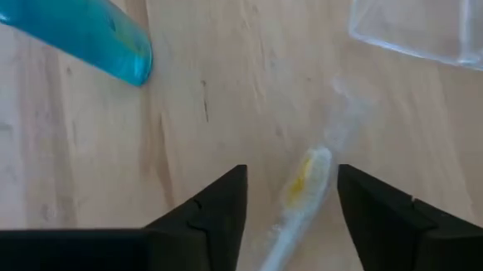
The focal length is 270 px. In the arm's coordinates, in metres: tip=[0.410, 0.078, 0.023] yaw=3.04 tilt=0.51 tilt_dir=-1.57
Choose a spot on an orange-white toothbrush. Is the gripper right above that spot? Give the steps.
Orange-white toothbrush: pixel (300, 185)
Where the gripper would land: (291, 172)
Offset right in the image: about 0.004 m
Offset up in the image: about -0.006 m
Image right, in the arm's axes = (cos(yaw), sin(yaw)) = (cos(3.04), sin(3.04)) = (-0.995, 0.101)
Image up, in the arm's axes = (-sin(yaw), cos(yaw)) = (-0.101, -0.995)
Move = offset right * image right + offset up * image up = 0.004 * (-0.995, 0.101) + (-0.006) * (-0.101, -0.995) = (-0.003, 0.006) m
Target = tip + move = (0.410, 0.078) + (-0.003, 0.006) = (0.407, 0.084) m
Length of the move = sqrt((-0.003)^2 + 0.006^2) = 0.007 m
Lined up (within 0.02 m)? 0.007 < 0.02, so yes
